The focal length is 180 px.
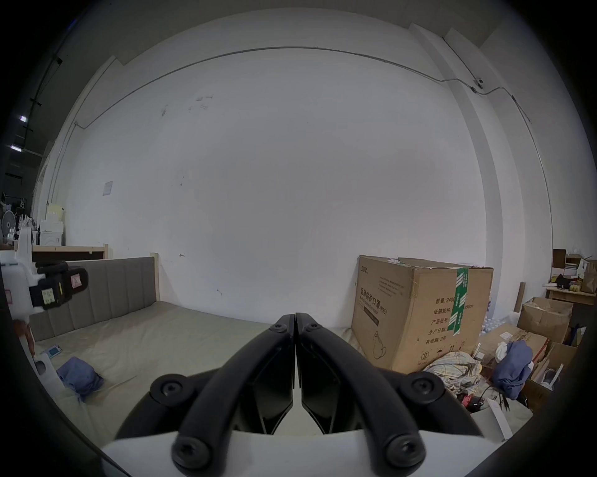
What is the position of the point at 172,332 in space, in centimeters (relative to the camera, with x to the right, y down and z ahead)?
(-68.9, 51.1, 71.5)

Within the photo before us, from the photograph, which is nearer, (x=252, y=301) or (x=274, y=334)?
(x=274, y=334)

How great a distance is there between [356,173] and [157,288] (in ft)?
5.738

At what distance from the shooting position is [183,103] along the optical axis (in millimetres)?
1169

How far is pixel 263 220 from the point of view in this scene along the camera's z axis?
3.666ft

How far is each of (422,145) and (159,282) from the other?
2434mm

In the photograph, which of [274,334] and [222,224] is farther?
[222,224]

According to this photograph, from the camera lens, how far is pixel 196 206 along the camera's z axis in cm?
113.0

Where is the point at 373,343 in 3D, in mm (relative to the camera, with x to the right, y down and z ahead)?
(350, 493, 688)

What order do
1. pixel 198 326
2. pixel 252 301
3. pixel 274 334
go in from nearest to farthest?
pixel 274 334
pixel 198 326
pixel 252 301

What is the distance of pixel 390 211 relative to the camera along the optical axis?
109.9 cm

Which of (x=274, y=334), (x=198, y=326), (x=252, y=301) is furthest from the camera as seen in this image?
(x=252, y=301)

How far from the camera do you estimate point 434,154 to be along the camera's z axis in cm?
110.0

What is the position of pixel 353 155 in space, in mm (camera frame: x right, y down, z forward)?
(385, -590, 1115)

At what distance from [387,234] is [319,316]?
71.3cm

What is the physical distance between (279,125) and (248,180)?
48.5 centimetres

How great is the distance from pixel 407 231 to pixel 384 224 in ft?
0.627

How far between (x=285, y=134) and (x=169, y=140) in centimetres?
108.9

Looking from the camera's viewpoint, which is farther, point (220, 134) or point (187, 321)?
point (220, 134)

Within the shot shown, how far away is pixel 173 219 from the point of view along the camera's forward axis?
1130mm

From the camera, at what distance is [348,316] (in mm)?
1089

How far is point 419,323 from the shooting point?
47.6 cm

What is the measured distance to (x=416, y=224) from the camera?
3.581 ft
